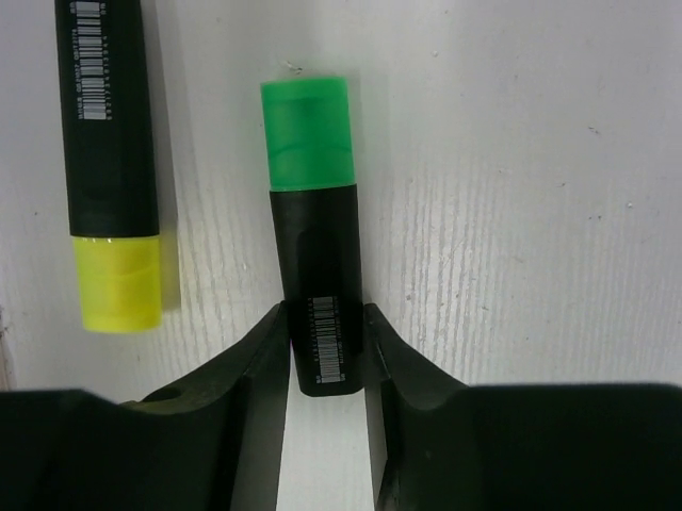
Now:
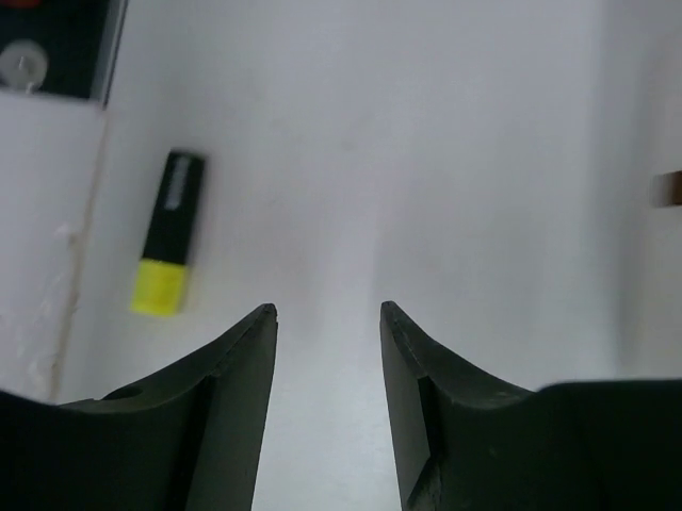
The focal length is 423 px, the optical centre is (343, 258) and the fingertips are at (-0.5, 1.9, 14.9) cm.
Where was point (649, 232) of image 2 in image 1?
out of view
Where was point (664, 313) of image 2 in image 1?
out of view
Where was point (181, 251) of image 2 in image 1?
[143, 207]
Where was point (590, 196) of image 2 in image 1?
out of view
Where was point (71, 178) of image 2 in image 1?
out of view
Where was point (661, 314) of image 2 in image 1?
out of view
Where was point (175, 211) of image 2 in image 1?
[106, 127]
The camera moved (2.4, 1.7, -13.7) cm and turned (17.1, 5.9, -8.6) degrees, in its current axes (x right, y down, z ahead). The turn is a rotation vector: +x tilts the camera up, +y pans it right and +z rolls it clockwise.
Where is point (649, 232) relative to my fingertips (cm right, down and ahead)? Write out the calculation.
Same point in image 1: out of view, so can't triangulate
Depth ≈ 27.9 cm
Right of the camera ≈ 20.5 cm
Down from the camera ≈ -1.7 cm
Offset = (right, down, depth) − fingertips = (20.5, -1.7, 27.9) − (-0.5, 1.9, 14.9) = (21.0, -3.6, 13.0) cm
If I closed now, would that point be between the fingertips? no
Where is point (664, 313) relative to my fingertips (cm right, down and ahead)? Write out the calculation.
Same point in image 1: out of view, so can't triangulate
Depth ≈ 26.0 cm
Right of the camera ≈ 20.1 cm
Down from the camera ≈ 3.4 cm
Offset = (right, down, depth) − fingertips = (20.1, 3.4, 26.0) − (-0.5, 1.9, 14.9) = (20.6, 1.5, 11.1) cm
If I closed now, would that point be between the fingertips? no
